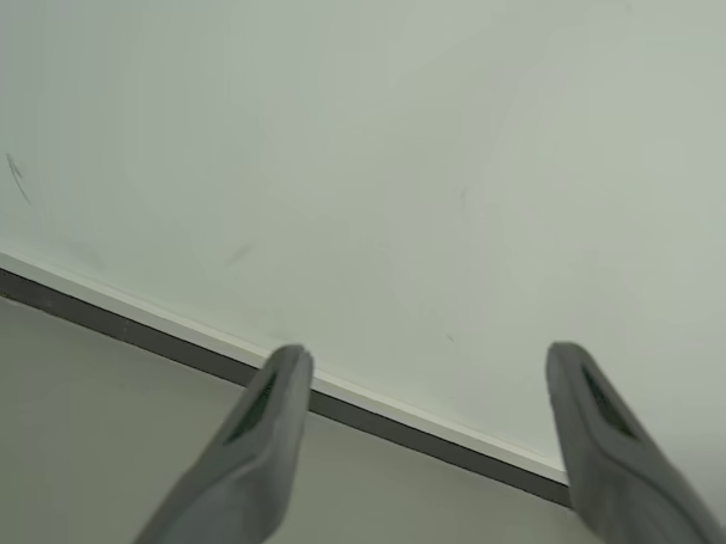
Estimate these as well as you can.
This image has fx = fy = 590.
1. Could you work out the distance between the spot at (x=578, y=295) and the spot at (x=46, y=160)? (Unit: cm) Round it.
64 centimeters
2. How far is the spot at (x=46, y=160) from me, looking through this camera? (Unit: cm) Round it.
69 centimeters, roughly.
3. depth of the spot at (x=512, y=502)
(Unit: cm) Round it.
83 centimeters from the camera.
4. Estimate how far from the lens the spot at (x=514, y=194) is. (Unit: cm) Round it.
I'd estimate 65 centimeters.
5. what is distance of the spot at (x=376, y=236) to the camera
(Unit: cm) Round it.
Around 69 centimeters.
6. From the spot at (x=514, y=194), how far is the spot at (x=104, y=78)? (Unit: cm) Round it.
Approximately 45 centimeters.
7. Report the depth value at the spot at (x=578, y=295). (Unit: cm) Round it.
Close to 70 centimeters.
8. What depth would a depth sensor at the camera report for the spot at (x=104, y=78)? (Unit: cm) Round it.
That's 64 centimeters.
